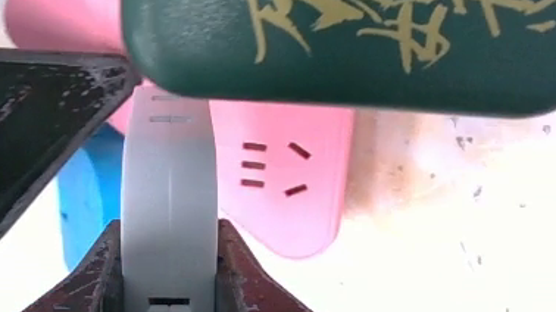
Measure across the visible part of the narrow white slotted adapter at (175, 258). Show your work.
Real span ≈ 1.7 cm
Endpoints: (121, 261), (217, 257)
Span in pixels = √((217 - 121)² + (261 - 257)²) = 96 px
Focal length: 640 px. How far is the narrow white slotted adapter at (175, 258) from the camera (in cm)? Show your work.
Distance = focal length · real span / span in pixels = 640 · 1.7 / 96 = 11.3 cm
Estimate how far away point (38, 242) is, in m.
0.345
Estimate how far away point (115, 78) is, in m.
0.190
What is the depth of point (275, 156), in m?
0.202
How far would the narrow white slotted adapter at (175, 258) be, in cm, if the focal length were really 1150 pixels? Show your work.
Distance = focal length · real span / span in pixels = 1150 · 1.7 / 96 = 20.4 cm
